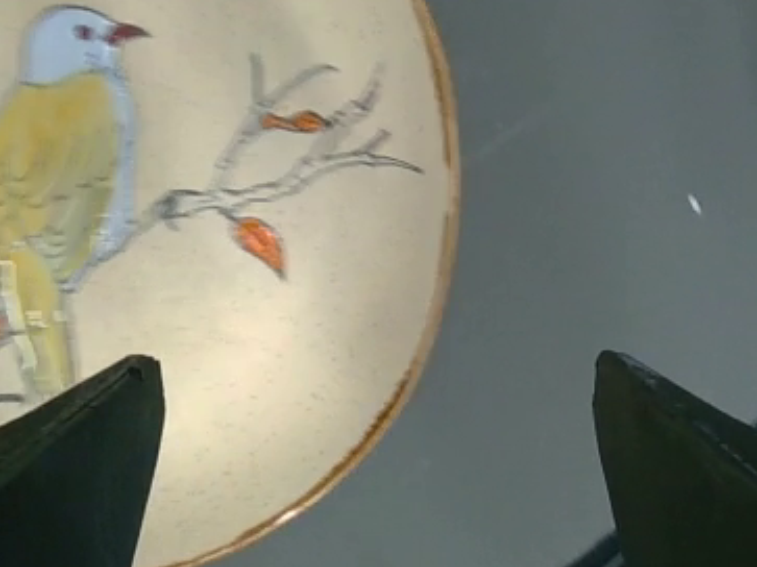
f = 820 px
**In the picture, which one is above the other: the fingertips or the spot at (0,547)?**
The fingertips.

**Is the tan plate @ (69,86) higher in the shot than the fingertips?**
Yes.

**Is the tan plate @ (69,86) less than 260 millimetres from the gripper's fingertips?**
Yes.

